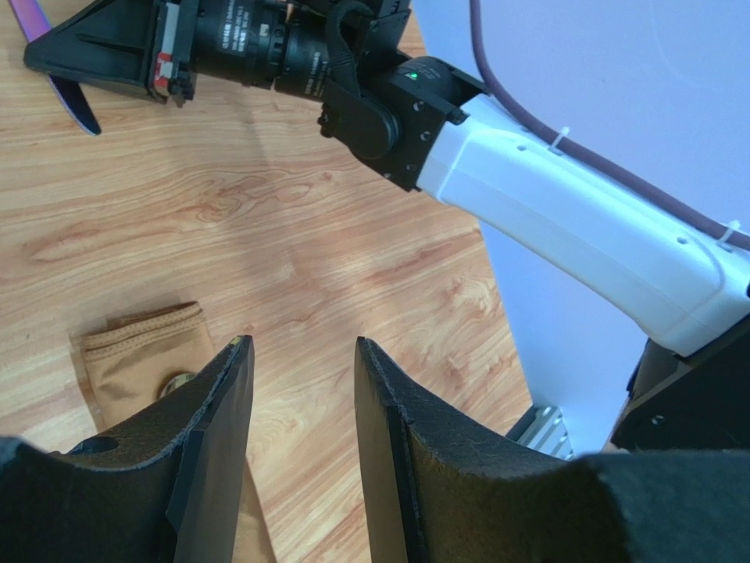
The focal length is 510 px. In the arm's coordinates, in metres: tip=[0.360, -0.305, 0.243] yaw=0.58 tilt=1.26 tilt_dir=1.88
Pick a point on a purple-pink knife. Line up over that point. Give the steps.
Purple-pink knife: at (33, 26)
Going straight down, the gripper lands at: (70, 392)
Gap right in the image ≈ -0.060 m
Gap up in the image ≈ 0.237 m
Image right, in the arm's axes = (cos(yaw), sin(yaw)) = (cos(0.58), sin(0.58)) = (0.836, 0.548)
Image up, in the arm's axes = (-sin(yaw), cos(yaw)) = (-0.548, 0.836)
Move = gap right · image right + gap up · image up = -0.060 · (0.836, 0.548) + 0.237 · (-0.548, 0.836) = (-0.180, 0.165) m
Goal = tip + move = (0.360, -0.305) + (-0.180, 0.165) = (0.180, -0.140) m
Distance to move = √((-0.180)² + 0.165²) = 0.244 m
Lined up before the move (within 0.02 m)? 0.244 ≥ 0.02, so no
